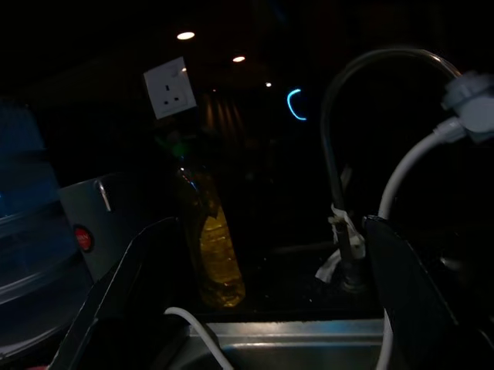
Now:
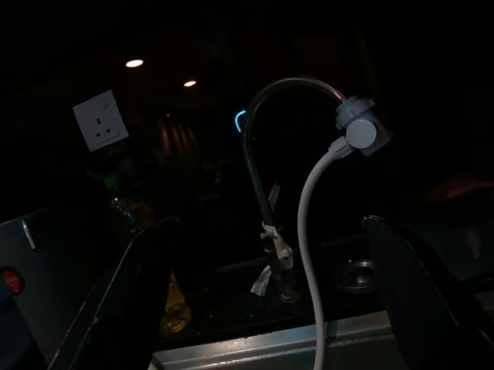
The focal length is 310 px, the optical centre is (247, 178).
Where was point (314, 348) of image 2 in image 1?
[379, 345]
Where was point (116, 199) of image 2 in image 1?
[182, 168]
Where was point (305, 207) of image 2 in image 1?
[391, 194]
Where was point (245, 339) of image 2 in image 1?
[303, 323]
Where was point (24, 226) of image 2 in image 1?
[101, 187]
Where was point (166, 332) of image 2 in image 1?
[220, 306]
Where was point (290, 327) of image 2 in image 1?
[353, 319]
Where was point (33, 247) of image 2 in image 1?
[109, 210]
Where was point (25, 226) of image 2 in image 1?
[102, 187]
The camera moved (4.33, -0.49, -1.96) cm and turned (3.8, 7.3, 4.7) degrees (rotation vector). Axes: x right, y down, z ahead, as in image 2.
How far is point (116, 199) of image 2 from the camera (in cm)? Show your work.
Match in image 1: (182, 168)
Lens distortion: small
Without the rotation = (182, 168) rotated by (-3.8, -7.3, -4.7) degrees = (140, 196)
Disparity in x = 140 - 116 = 24 px
Pixels from centre = 140 - 247 = -107 px
Depth = (focal length × move right - pixels from centre × move ahead) / disparity = (310 × 4.33 - (-107) × (-1.96)) / 24 = (1342.3 - 209.72) / 24 = 1132.58 / 24 = 47.2 cm
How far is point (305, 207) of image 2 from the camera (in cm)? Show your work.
Match in image 1: (391, 194)
Lens distortion: small
Without the rotation = (391, 194) rotated by (-3.8, -7.3, -4.7) degrees = (348, 204)
Disparity in x = 348 - 305 = 43 px
Pixels from centre = 348 - 247 = 101 px
Depth = (focal length × move right - pixels from centre × move ahead) / disparity = (310 × 4.33 - 101 × (-1.96)) / 43 = (1342.3 - (-197.96)) / 43 = 1540.26 / 43 = 35.8 cm
